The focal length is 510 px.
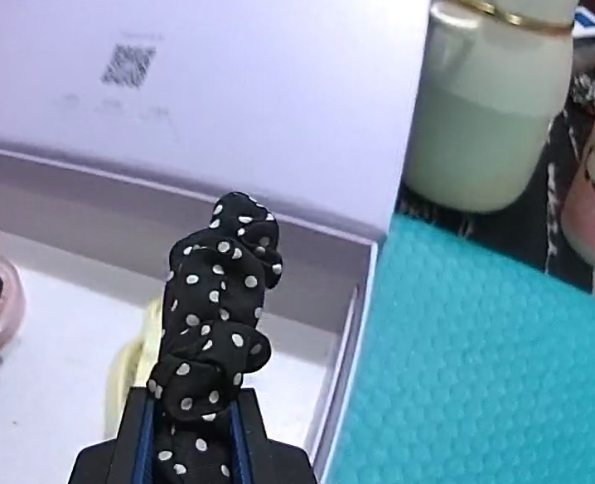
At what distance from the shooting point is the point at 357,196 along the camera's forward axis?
172 mm

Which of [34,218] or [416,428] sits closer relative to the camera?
[416,428]

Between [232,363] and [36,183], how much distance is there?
137 millimetres

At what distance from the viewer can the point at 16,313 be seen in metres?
0.189

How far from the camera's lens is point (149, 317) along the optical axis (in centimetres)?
19.6

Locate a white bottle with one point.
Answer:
(493, 100)

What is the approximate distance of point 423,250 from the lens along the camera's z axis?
238 millimetres

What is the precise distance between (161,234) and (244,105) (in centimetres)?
6.0

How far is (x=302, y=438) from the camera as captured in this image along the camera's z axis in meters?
0.174

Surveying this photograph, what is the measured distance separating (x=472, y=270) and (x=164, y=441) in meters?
0.177

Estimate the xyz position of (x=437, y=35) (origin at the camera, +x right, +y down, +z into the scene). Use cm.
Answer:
(6.6, -9.2, 21.2)

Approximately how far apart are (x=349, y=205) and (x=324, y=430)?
7.3cm

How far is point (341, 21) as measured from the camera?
188mm

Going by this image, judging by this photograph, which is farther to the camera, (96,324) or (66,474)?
(96,324)

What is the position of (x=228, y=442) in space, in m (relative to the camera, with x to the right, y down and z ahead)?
(-0.014, 0.043, 0.102)

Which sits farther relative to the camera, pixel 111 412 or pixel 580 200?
pixel 580 200

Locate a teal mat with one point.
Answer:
(576, 448)

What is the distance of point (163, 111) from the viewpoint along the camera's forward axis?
0.597 ft

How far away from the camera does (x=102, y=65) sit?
0.189 metres
